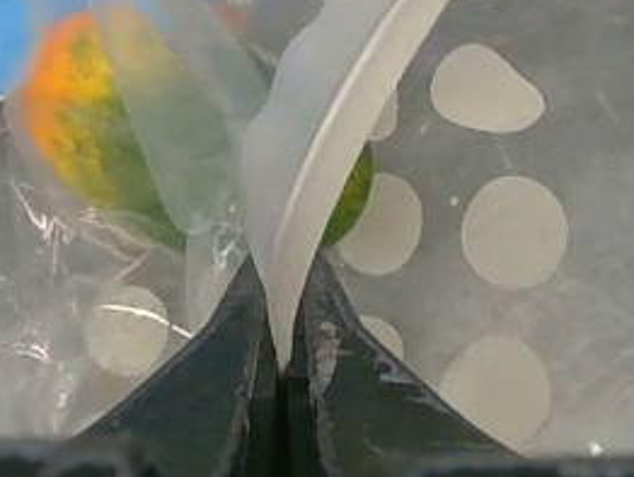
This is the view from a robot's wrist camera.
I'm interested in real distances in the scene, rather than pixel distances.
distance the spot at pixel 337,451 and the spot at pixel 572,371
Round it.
27 centimetres.
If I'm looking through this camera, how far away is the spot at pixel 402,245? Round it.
32 centimetres.
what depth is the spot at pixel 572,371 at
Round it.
33 centimetres.
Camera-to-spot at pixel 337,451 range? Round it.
8 centimetres.
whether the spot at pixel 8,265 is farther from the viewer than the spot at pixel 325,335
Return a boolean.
True
